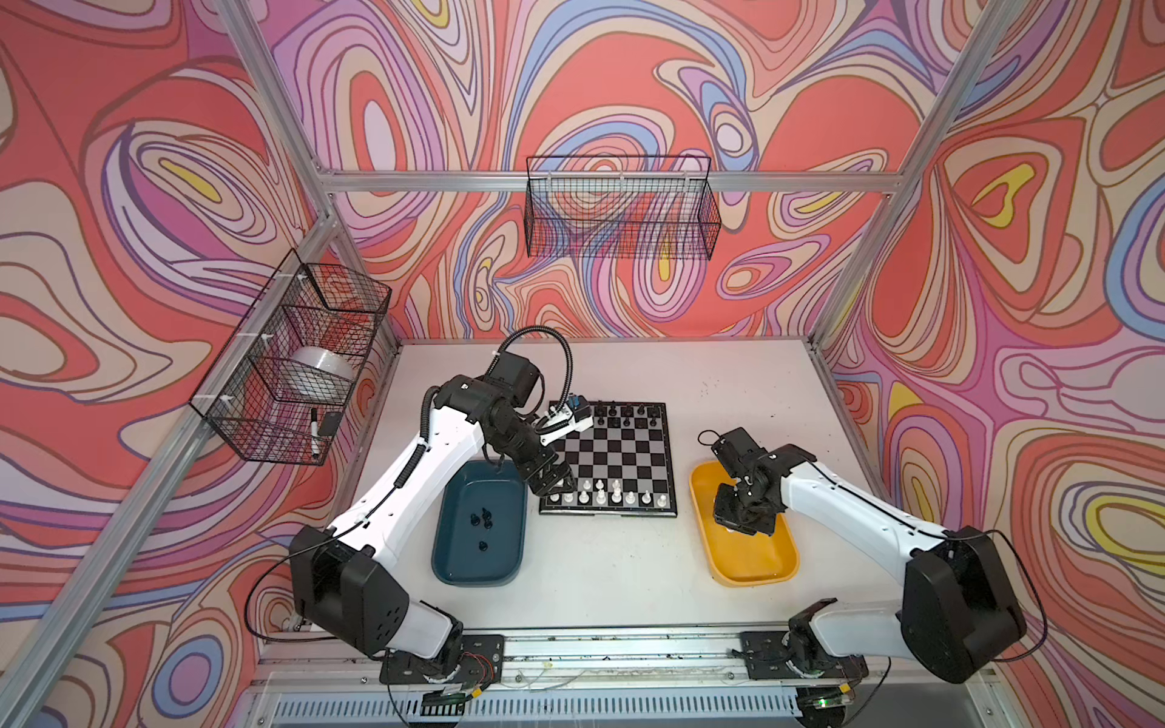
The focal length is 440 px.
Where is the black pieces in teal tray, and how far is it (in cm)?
(487, 519), 89.2 cm
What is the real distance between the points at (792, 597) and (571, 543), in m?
0.422
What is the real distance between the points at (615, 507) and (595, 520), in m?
0.049
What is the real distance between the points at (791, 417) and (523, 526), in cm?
69.1
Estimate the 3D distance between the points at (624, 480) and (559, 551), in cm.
19.5
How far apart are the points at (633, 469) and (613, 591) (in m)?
0.249
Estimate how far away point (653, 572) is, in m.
0.845
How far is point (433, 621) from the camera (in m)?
0.607
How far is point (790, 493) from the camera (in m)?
0.592
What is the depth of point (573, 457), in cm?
98.3
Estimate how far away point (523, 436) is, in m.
0.646
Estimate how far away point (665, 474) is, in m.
0.958
